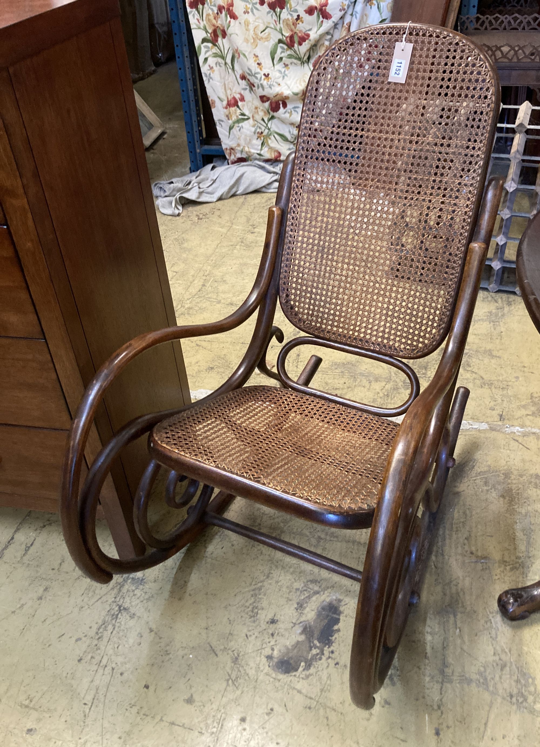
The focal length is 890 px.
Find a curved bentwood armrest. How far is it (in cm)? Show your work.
Position in the image: (149, 420)
Opposite edges: (63, 528), (281, 208)
Span in pixels = sqrt((281 - 63)^2 + (528 - 208)^2) = 387 px
Real span: about 61.0 cm
Depth = focal length * real span / span in pixels = 890 * 61.0 / 387 = 140.3 cm
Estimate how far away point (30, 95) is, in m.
1.30
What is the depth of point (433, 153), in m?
1.50
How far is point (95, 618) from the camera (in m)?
1.62
